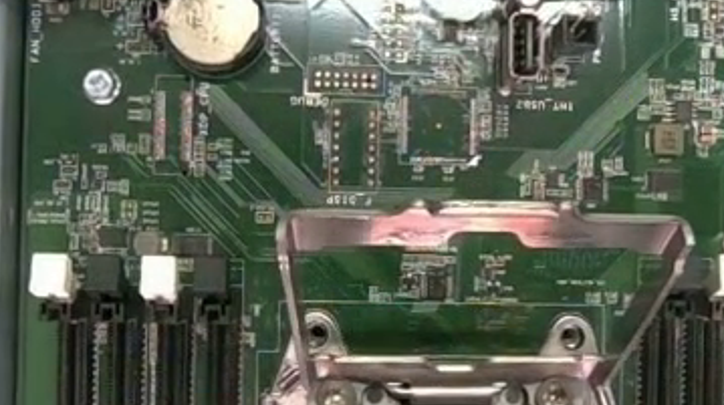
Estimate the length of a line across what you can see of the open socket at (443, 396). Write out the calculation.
Real span ~ 7.6 cm
Opposite edges: (267, 396), (612, 396)
Span in pixels = 612 - 267 = 345 px
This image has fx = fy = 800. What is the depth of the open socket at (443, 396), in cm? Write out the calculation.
Distance from the camera = focal length * real span / span in pixels = 800 * 7.6 / 345 = 17.6 cm
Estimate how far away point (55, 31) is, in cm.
17.1
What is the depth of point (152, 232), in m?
0.172
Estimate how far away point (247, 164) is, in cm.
17.4
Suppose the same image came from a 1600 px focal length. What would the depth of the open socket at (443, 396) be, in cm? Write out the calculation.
Distance from the camera = focal length * real span / span in pixels = 1600 * 7.6 / 345 = 35.2 cm
